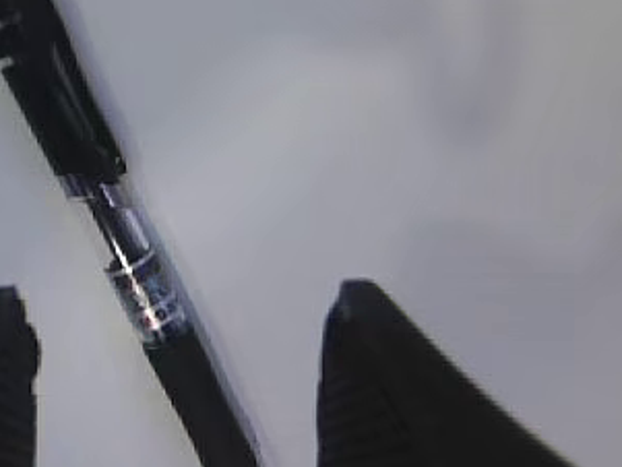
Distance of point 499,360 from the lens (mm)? 249 millimeters
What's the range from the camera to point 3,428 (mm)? 98 millimeters
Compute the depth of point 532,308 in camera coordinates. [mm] 247 millimeters
